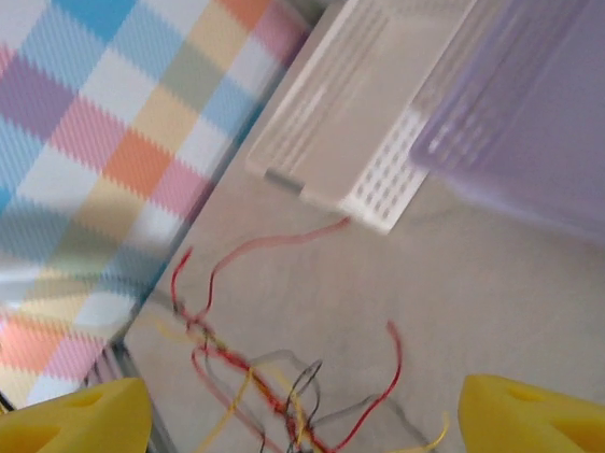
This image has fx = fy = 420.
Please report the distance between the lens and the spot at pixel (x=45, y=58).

~60.2 cm

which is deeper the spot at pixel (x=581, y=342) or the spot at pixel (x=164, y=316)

The spot at pixel (x=164, y=316)

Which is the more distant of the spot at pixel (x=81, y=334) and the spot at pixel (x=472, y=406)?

The spot at pixel (x=81, y=334)

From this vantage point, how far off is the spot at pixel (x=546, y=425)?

~6.7 cm

